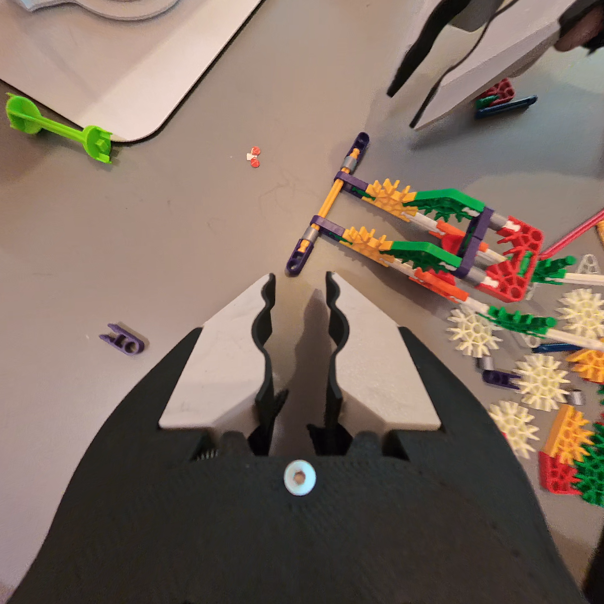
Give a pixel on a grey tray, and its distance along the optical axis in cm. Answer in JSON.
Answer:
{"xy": [114, 65], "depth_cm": 17.1}

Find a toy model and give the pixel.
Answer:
(425, 235)

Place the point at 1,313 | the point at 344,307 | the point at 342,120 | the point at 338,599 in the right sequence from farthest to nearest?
the point at 342,120 → the point at 1,313 → the point at 344,307 → the point at 338,599

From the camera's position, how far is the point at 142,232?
0.163 m

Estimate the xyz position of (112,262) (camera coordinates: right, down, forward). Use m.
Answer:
(-0.119, -0.025, 0.158)

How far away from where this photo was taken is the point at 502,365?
0.178 metres

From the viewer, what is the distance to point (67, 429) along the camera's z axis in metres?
0.144

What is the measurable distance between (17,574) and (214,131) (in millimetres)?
279

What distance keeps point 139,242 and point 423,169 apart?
20.8 centimetres

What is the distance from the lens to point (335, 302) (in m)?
0.106

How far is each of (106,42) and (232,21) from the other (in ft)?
0.289

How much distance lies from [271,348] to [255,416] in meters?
0.092

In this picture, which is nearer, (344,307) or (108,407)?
(344,307)

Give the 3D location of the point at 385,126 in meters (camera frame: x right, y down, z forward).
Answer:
(0.064, -0.133, 0.192)

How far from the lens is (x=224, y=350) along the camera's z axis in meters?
0.083

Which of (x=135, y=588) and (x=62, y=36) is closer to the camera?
(x=135, y=588)

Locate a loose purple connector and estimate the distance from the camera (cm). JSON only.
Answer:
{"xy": [122, 338], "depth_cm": 15.1}

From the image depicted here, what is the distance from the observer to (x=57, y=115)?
0.166m

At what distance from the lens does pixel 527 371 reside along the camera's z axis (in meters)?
0.173

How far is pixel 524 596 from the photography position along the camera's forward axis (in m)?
0.037
